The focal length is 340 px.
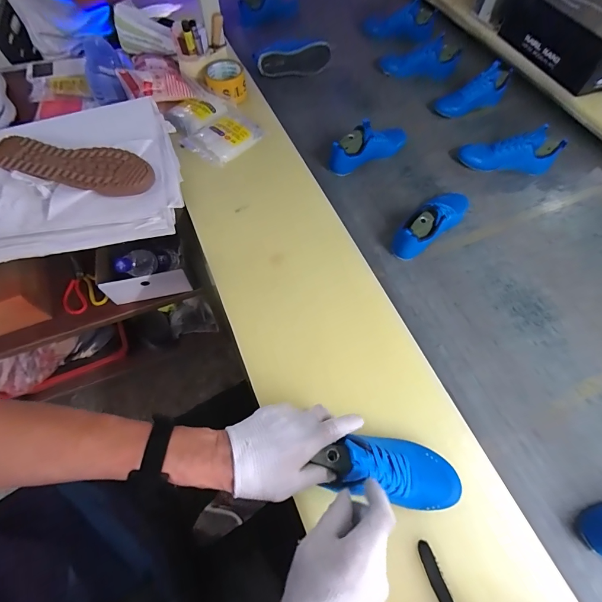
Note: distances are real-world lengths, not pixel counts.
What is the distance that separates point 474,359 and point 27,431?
2.050 ft

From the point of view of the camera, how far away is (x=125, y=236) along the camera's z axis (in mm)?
597

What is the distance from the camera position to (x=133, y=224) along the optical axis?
0.60m

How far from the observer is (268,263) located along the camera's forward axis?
0.61m

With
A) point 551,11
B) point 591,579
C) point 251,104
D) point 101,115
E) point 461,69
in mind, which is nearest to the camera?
point 591,579

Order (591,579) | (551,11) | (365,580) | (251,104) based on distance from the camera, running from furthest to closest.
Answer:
1. (551,11)
2. (251,104)
3. (591,579)
4. (365,580)

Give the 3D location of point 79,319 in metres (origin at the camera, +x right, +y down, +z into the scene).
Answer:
(-0.559, 0.046, 0.846)

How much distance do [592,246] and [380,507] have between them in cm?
78.1

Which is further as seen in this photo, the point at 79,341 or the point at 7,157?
the point at 79,341

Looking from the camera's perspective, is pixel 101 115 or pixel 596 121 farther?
pixel 596 121

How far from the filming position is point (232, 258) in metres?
0.62

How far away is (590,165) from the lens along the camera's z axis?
2.902 feet

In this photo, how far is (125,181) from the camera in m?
0.60

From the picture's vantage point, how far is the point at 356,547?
0.960 ft

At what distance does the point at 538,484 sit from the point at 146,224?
2.511 ft

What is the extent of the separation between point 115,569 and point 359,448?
0.945 feet

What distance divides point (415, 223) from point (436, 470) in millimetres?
421

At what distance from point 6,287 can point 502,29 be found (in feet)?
5.18

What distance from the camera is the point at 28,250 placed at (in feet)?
1.86

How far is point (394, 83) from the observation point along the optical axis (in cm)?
104.7

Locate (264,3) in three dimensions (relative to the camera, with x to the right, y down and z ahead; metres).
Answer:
(-0.118, -0.960, 1.084)

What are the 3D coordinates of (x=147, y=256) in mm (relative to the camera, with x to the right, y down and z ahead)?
(-365, -105, 800)
